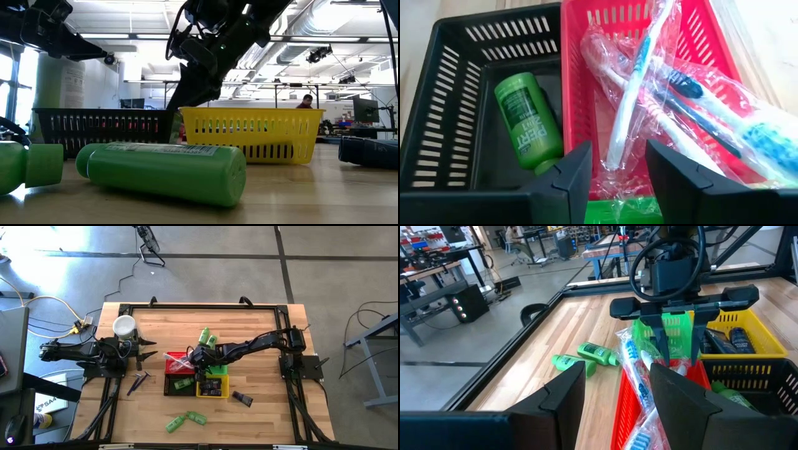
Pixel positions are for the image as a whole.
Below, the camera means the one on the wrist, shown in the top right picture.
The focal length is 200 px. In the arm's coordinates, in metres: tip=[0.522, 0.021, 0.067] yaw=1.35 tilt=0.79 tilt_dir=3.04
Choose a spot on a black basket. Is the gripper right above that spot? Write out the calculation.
Black basket: pixel (443, 124)
Spot straight below the gripper: (625, 166)
Offset right in the picture ~ -0.138 m
Offset up in the picture ~ 0.026 m
Picture right, in the arm's axes = (cos(yaw), sin(yaw)) = (cos(1.35), sin(1.35)) = (0.219, 0.976)
Picture up, in the arm's axes = (-sin(yaw), cos(yaw)) = (-0.976, 0.219)
Move = offset right * picture right + offset up * picture up = -0.138 * (0.219, 0.976) + 0.026 * (-0.976, 0.219) = (-0.056, -0.129) m
New position = tip + move = (0.522, 0.021) + (-0.056, -0.129) = (0.466, -0.108) m
Distance to move = sqrt((-0.056)**2 + (-0.129)**2) = 0.141 m
Lined up (within 0.02 m)? 0.141 >= 0.02, so no
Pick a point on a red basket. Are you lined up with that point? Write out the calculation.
Red basket: pixel (580, 93)
Spot straight below the gripper: (625, 166)
Offset right in the picture ~ -0.032 m
Offset up in the picture ~ 0.050 m
Picture right, in the arm's axes = (cos(yaw), sin(yaw)) = (cos(1.35), sin(1.35)) = (0.219, 0.976)
Picture up, in the arm's axes = (-sin(yaw), cos(yaw)) = (-0.976, 0.219)
Move = offset right * picture right + offset up * picture up = -0.032 * (0.219, 0.976) + 0.050 * (-0.976, 0.219) = (-0.056, -0.020) m
New position = tip + move = (0.522, 0.021) + (-0.056, -0.020) = (0.466, 0.001) m
Distance to move = sqrt((-0.056)**2 + (-0.020)**2) = 0.059 m
Lined up (within 0.02 m)? 0.059 >= 0.02, so no
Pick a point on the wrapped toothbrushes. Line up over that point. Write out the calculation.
Wrapped toothbrushes: pixel (661, 93)
Spot straight below the gripper: (625, 166)
Offset right in the picture ~ 0.027 m
Offset up in the picture ~ 0.037 m
Picture right, in the arm's axes = (cos(yaw), sin(yaw)) = (cos(1.35), sin(1.35)) = (0.219, 0.976)
Picture up, in the arm's axes = (-sin(yaw), cos(yaw)) = (-0.976, 0.219)
Move = offset right * picture right + offset up * picture up = 0.027 * (0.219, 0.976) + 0.037 * (-0.976, 0.219) = (-0.030, 0.034) m
New position = tip + move = (0.522, 0.021) + (-0.030, 0.034) = (0.492, 0.055) m
Distance to move = sqrt((-0.030)**2 + 0.034**2) = 0.045 m
Lined up before moving (within 0.02 m)? 0.045 >= 0.02, so no
